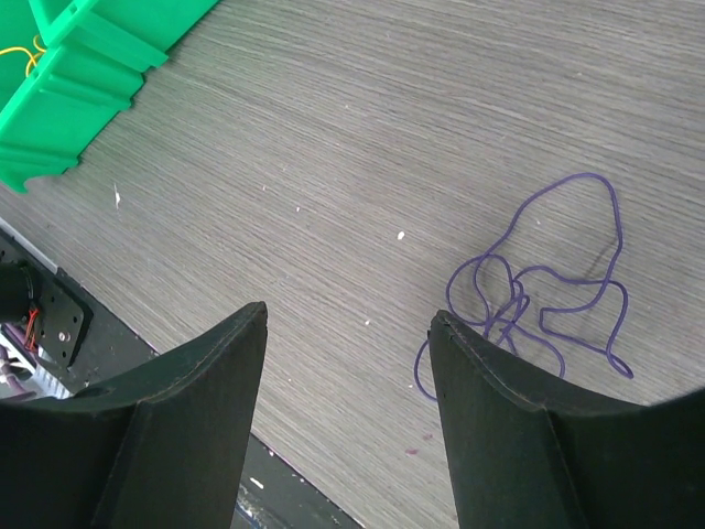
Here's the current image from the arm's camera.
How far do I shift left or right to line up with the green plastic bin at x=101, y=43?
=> left by 184 mm
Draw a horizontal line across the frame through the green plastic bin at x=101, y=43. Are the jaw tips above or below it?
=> below
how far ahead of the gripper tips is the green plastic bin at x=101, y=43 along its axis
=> 243 mm
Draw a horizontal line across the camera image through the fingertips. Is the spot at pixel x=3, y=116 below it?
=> no
